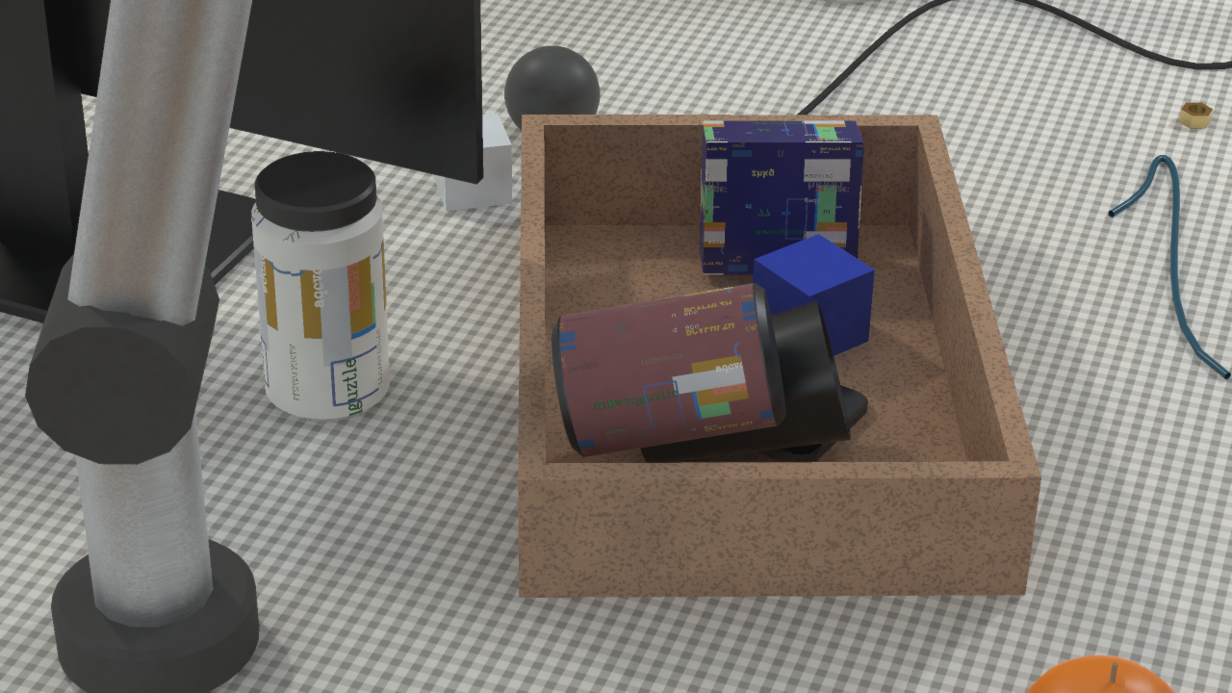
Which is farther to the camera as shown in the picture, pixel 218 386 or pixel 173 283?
pixel 218 386

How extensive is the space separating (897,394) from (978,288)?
0.082 m

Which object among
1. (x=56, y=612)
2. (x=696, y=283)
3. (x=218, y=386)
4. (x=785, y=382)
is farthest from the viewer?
(x=696, y=283)

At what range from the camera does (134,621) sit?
117.2 centimetres

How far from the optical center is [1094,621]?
1.243 meters

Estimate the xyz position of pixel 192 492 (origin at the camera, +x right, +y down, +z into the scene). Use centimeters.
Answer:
(-19.9, 6.8, 114.9)

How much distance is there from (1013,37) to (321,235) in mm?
683

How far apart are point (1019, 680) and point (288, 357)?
0.436m

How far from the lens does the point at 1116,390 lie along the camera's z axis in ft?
4.645

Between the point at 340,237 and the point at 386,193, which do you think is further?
the point at 386,193

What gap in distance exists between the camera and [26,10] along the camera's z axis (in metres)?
1.407

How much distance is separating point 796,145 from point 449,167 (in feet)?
0.721

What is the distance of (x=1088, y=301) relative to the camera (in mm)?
1495

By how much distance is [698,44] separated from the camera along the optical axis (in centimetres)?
177.7

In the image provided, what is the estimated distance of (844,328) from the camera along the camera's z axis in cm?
143.0

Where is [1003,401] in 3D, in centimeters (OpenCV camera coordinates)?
(20.1, 2.9, 127.3)

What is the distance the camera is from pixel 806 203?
1.480 m
